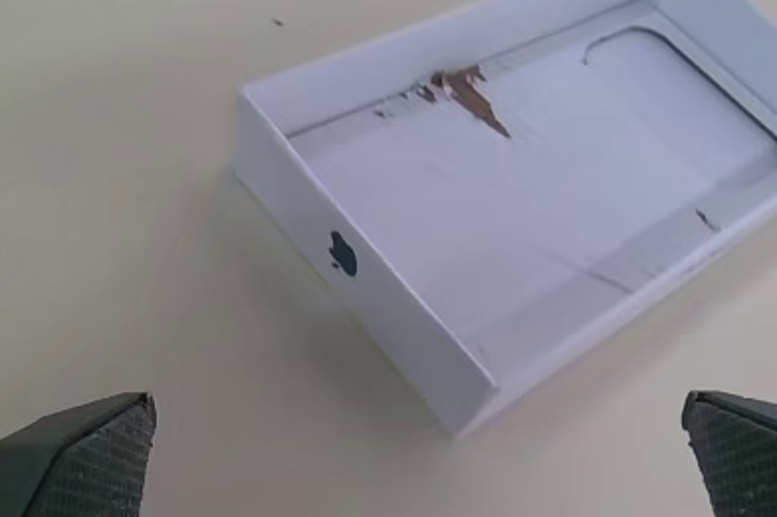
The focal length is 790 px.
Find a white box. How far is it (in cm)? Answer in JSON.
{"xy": [665, 119], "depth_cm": 31.9}
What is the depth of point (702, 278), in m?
0.29
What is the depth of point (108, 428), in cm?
8.8
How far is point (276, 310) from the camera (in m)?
0.23
